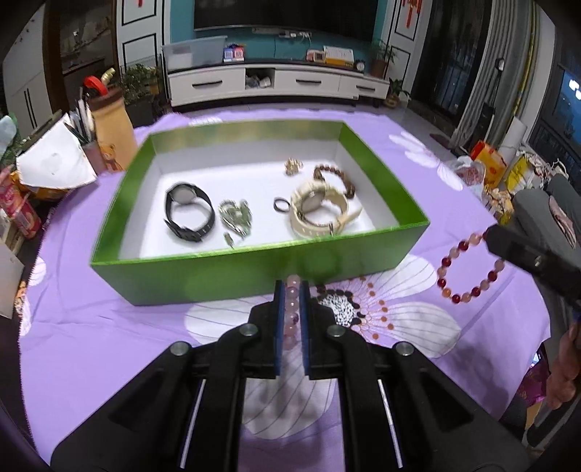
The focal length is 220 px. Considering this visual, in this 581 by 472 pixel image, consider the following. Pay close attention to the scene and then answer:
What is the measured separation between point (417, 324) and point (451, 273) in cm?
9.6

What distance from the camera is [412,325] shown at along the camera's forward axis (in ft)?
0.589

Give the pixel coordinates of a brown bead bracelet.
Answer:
[336,177]

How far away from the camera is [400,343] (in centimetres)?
6.7

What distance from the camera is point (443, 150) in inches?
62.16

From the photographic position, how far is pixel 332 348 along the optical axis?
0.072m

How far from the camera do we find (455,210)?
0.308m

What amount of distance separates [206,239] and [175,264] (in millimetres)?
95

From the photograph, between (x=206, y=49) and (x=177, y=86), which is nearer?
(x=206, y=49)

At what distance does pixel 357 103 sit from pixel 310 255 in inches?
91.69

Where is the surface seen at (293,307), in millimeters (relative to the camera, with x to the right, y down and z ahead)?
(1, 43, 119)

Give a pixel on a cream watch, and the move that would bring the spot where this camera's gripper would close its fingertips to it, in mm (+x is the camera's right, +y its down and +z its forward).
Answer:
(317, 208), offset (32, -60, 134)

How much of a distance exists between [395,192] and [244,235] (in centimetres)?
16.3

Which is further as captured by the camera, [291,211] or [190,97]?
[190,97]

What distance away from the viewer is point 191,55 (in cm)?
114.6

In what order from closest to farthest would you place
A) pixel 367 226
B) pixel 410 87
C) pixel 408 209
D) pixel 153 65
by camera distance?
pixel 408 209 < pixel 367 226 < pixel 153 65 < pixel 410 87

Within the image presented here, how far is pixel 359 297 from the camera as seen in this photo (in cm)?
19.8

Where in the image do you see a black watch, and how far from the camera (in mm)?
[188,212], 244 mm

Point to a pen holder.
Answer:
(104,123)

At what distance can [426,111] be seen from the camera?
2.083 meters

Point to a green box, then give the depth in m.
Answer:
(254,270), 0.154 m

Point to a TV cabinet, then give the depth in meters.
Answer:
(276, 82), 1.529 meters

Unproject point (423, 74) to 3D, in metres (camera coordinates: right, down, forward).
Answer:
(1.670, -1.953, 1.912)
